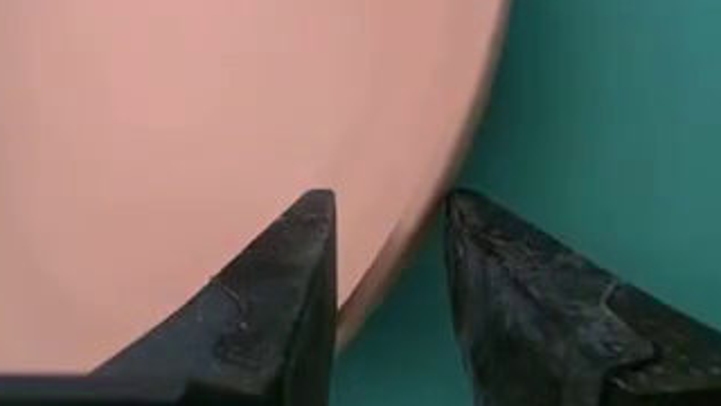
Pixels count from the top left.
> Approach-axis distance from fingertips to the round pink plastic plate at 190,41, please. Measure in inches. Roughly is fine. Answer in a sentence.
The approach depth from the fingertips to the round pink plastic plate at 190,41 is about 3 inches.
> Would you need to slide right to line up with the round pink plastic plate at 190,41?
no
